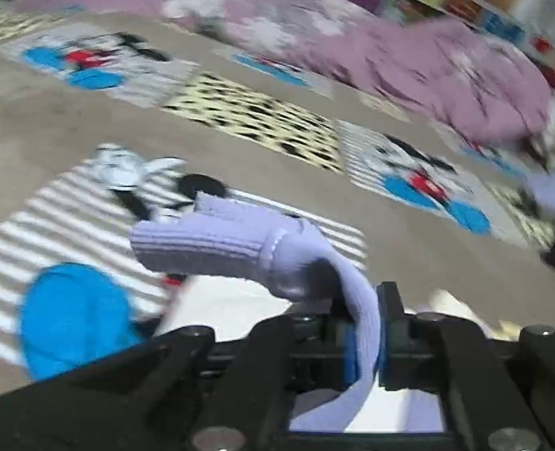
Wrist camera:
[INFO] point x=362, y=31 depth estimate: 1379 mm
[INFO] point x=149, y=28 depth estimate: 1078 mm
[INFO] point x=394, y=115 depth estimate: 1195 mm
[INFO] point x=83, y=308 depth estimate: 304 mm
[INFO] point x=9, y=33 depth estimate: 731 mm
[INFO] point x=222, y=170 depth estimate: 571 mm
